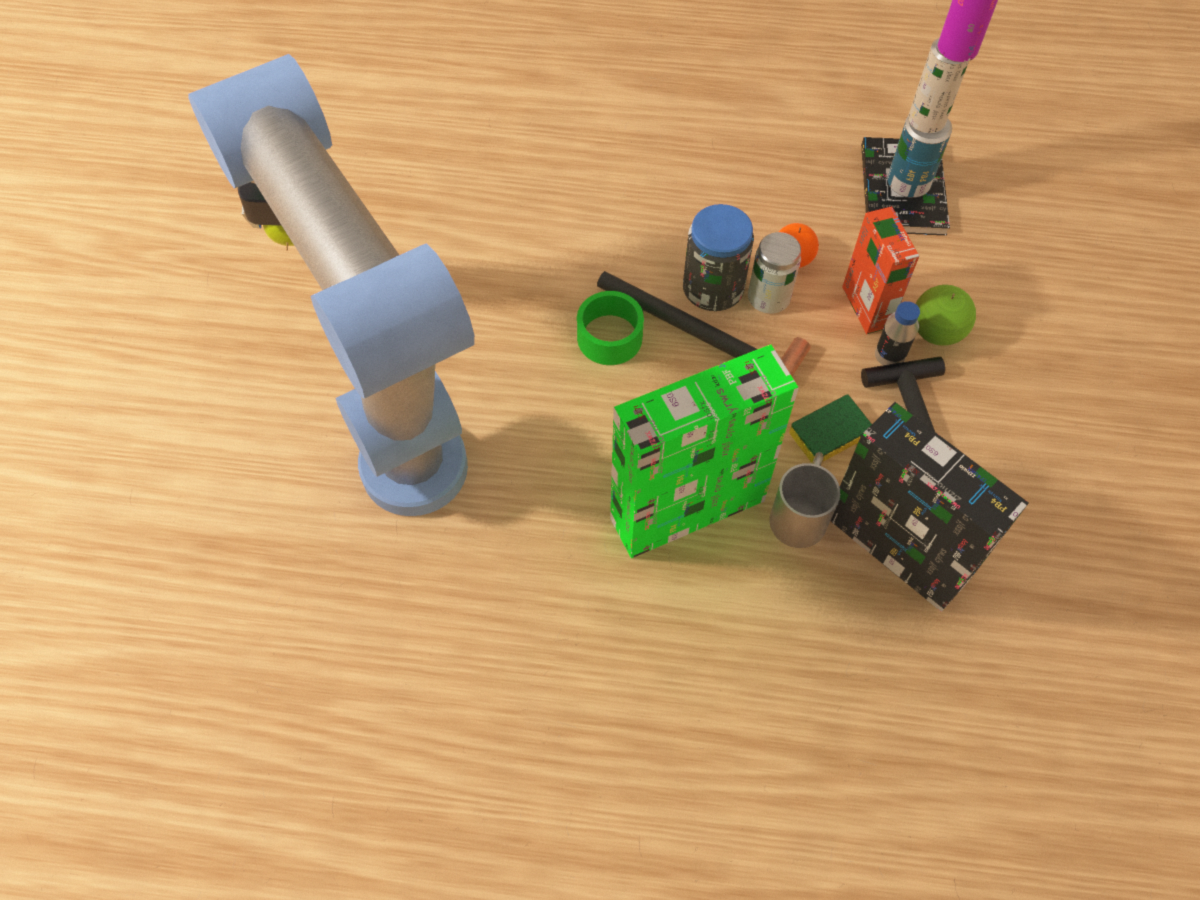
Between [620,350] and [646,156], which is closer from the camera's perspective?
[620,350]

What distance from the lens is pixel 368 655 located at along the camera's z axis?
54.94 inches

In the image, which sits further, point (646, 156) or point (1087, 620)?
point (646, 156)

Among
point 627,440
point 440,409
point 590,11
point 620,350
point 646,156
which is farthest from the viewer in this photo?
point 590,11

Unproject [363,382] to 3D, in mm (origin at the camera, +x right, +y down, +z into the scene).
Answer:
(-213, -61, 1034)

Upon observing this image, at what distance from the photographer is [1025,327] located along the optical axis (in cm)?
162.8

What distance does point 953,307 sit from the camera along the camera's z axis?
1551 millimetres

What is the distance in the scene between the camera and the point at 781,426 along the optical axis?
1.314 metres

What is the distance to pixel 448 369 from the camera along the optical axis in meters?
1.590

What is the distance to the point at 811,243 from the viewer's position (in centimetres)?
163.2

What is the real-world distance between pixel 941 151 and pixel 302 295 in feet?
3.069

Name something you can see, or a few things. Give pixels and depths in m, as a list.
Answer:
- can (936, 92): 1.545 m

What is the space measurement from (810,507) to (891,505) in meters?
0.160

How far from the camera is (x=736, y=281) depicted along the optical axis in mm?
1582

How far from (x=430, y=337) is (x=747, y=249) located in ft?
2.078

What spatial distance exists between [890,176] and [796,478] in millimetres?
549

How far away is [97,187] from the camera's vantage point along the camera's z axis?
1742mm

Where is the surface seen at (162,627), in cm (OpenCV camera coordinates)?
(-53.7, 21.8, 141.1)
